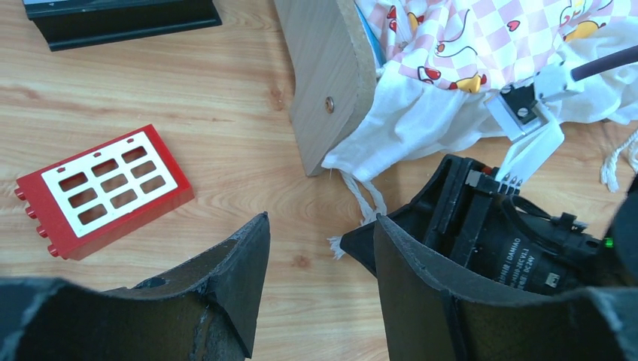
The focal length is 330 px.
- Suppose the red block seen at (111, 188) stays put and the gripper edges left from the camera's view. Does the gap between them shrink?
Options: no | yes
- yes
- In the camera image, which side of the white grid seen at (80, 165), right or left, is the one farther from the gripper?
Options: right | left
- left
- Which direction, right or left, do you sweep the red block seen at (111, 188) to get it closer to the gripper, as the camera sees it?
Options: left | right
- right
